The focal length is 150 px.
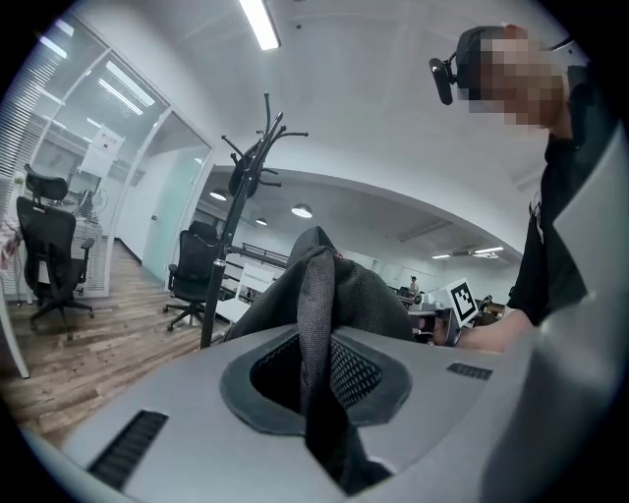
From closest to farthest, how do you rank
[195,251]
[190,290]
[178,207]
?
[190,290] → [195,251] → [178,207]

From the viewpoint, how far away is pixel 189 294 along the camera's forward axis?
1169 mm

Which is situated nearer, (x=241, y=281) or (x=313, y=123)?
(x=241, y=281)

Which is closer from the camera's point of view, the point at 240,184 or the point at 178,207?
the point at 240,184

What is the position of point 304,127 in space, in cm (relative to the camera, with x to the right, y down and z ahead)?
(-10.8, -179.6, 178.6)

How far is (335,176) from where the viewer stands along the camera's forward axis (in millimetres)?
1671

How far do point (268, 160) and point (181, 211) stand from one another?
4.758 feet

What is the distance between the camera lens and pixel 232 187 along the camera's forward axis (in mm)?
532

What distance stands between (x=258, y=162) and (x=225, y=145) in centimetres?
233.6

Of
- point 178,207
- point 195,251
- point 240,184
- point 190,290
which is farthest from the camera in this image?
point 178,207

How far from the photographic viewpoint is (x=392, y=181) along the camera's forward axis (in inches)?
62.05

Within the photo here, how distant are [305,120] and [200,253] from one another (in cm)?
233.3

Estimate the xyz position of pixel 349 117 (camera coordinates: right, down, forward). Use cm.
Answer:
(53.8, -190.4, 165.7)

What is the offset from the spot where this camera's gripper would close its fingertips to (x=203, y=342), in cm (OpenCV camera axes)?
(-48.5, 35.5, 39.9)

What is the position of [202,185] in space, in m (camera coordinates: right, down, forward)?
(-1.660, -1.003, 1.862)

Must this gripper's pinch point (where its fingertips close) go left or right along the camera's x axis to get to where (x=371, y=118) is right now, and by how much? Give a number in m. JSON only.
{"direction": "right", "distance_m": 0.840}

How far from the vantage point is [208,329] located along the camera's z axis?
52.0cm

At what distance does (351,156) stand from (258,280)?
1.85 meters

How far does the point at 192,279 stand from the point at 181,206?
3.652ft

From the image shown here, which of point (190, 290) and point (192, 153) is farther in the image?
point (192, 153)

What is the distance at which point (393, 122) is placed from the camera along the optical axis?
152.4 centimetres

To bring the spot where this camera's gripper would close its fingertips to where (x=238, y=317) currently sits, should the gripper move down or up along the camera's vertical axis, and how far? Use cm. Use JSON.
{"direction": "down", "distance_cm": 53.3}

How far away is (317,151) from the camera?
1.74m

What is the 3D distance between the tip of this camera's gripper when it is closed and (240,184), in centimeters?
60.4

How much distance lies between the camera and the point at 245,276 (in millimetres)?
1512

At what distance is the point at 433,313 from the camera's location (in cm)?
18.9

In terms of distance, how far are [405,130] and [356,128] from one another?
701 mm
